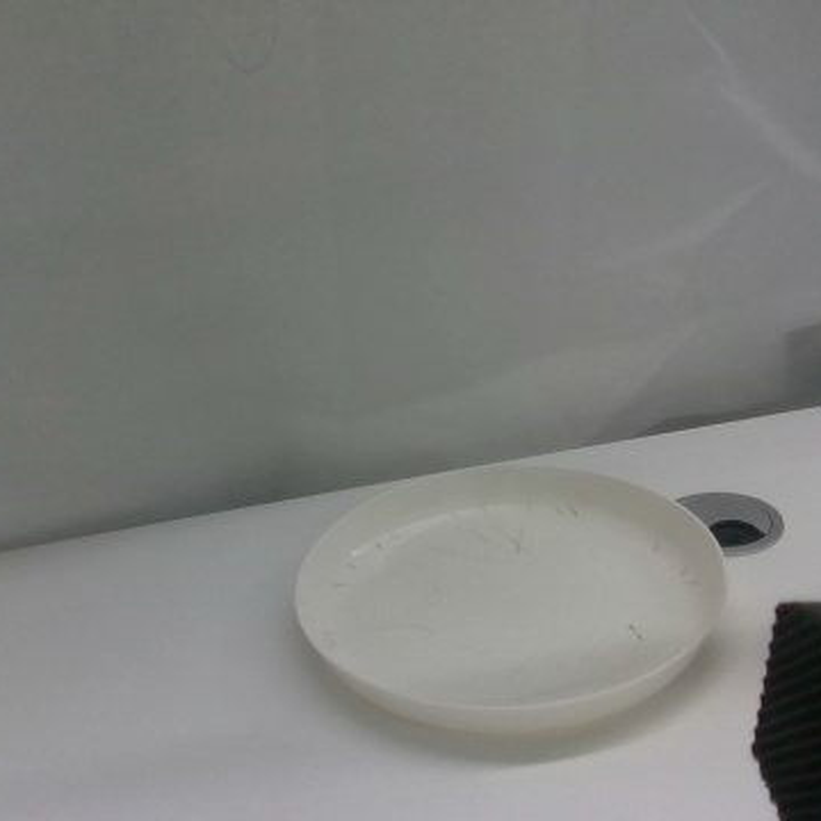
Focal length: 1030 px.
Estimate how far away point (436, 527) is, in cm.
51.8
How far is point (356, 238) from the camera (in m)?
0.552
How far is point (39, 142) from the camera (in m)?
0.511
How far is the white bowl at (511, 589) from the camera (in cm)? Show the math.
True span ≈ 17.5 cm
Edge pixels: (297, 599), (724, 599)
Span in pixels = 724 - 297 = 427 px
Distance = focal length · true span / span in pixels = 1030 · 17.5 / 427 = 42.2 cm
